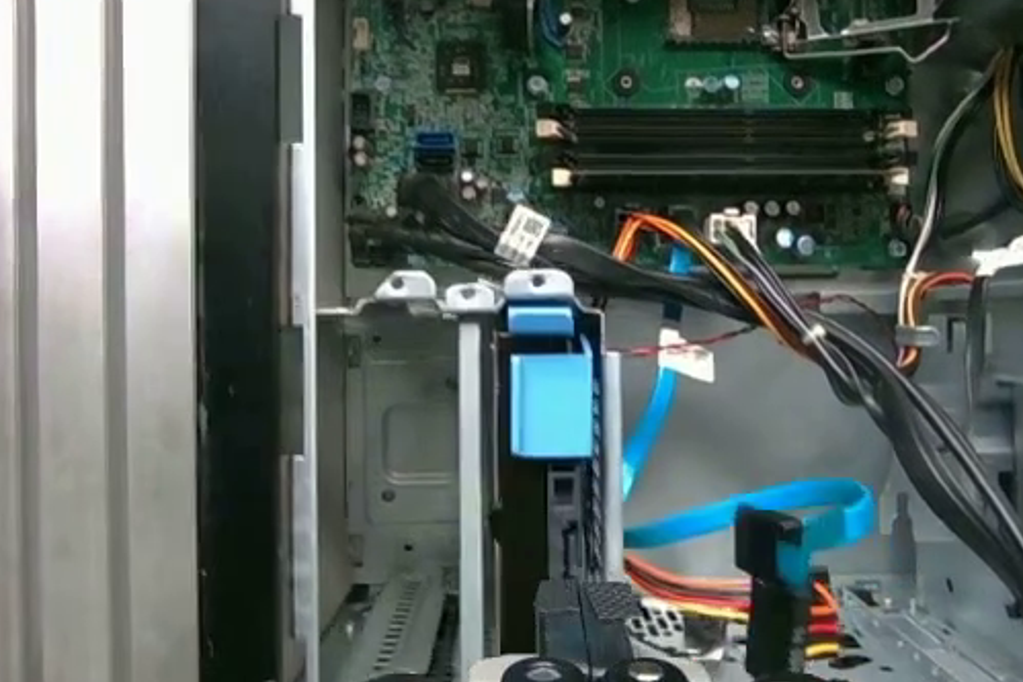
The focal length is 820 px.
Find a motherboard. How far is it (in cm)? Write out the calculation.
Pixel: (626, 9)
Edges: (350, 33), (936, 39)
Span in the image = √((936 - 350)² + (39 - 33)²) = 586 px
True span ≈ 24.5 cm
Distance from the camera = focal length · true span / span in the image = 820 · 24.5 / 586 = 34.3 cm
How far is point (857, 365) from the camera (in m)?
0.294
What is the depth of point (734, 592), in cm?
25.5
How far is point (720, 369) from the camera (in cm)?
37.0
